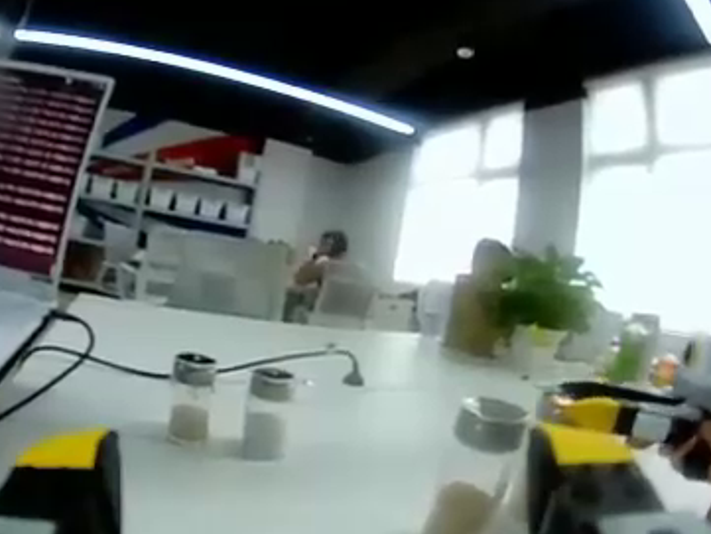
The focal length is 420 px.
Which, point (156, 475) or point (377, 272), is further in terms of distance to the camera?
point (377, 272)

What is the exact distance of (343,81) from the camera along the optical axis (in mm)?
3822

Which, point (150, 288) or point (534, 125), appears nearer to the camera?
point (150, 288)

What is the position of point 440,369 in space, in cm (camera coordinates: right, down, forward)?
(21.6, 26.0, 100.8)

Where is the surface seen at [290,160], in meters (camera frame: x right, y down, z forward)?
(-0.894, -1.476, 5.529)

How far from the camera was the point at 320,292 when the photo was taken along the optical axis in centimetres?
293.4

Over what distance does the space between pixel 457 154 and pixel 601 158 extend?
5.692 ft

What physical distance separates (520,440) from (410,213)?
176.20 inches

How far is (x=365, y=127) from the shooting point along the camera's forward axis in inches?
203.04

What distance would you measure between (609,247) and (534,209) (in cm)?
78.4

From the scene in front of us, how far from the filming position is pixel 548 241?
9.520 feet

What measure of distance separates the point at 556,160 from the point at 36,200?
330.5cm

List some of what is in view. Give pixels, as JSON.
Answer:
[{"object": "black cable", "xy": [331, 351]}]

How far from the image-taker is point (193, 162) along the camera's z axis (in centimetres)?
493.9

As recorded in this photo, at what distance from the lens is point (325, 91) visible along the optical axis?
3.95 meters

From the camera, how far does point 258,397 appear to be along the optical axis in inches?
15.18

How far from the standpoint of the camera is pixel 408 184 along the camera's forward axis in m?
4.77

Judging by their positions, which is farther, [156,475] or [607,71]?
[607,71]
